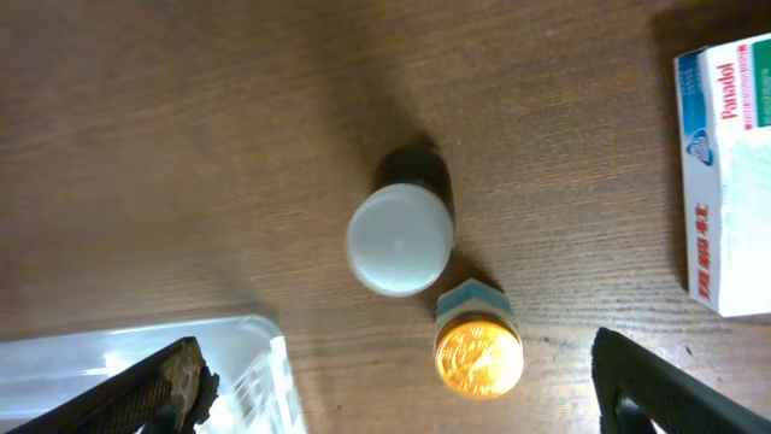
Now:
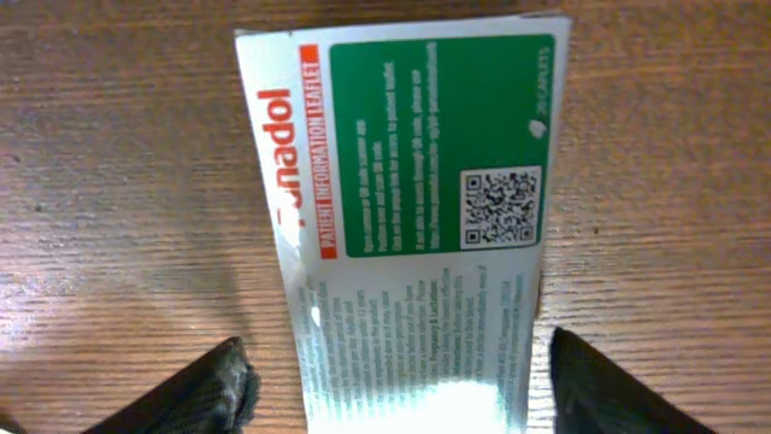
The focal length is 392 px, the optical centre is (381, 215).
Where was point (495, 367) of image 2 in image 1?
out of view
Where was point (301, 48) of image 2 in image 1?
[739, 47]
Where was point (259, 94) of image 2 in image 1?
[717, 67]
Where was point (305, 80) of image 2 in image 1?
[740, 58]
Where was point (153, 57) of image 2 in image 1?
[605, 76]
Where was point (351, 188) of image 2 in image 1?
[759, 97]
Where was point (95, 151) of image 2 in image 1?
[572, 123]
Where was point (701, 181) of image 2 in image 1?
out of view
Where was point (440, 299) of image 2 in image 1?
out of view
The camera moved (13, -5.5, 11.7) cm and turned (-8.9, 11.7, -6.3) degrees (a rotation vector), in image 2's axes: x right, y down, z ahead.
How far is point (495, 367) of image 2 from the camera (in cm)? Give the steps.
In image 1: out of view, so can't triangulate
Depth by eye ≈ 7.9 cm
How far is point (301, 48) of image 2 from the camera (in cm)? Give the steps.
In image 1: (739, 47)
Lens distortion: small
Without the rotation = (739, 47) rotated by (8.9, -11.7, 6.3) degrees = (648, 36)
Shift in x = 648 − 301 = 347 px
Pixels from centre = 648 − 381 = 267 px
Depth = (focal length × move right − pixels from centre × move ahead) / shift = (392 × 13 − 267 × 11.7) / 347 = (5096 − 3123.9) / 347 = 1972.1 / 347 = 5.7 cm
